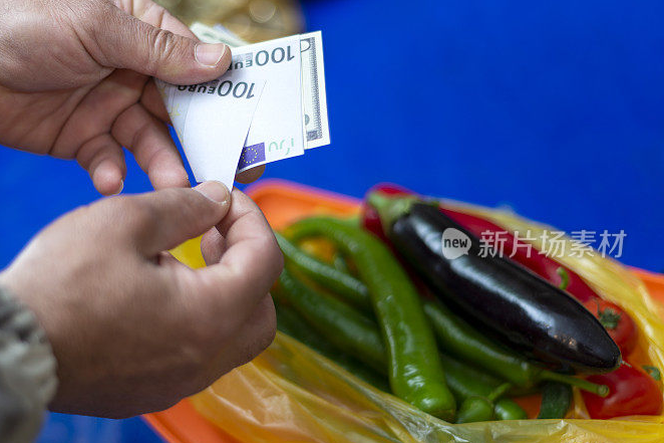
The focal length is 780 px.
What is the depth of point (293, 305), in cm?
62.7
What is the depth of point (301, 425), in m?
0.53
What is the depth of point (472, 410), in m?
0.54
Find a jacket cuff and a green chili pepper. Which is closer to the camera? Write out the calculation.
Jacket cuff: pixel (15, 326), depth ≈ 36.3 cm
Green chili pepper: pixel (391, 315), depth ≈ 57.9 cm
Depths: 36.3 < 57.9
Answer: jacket cuff
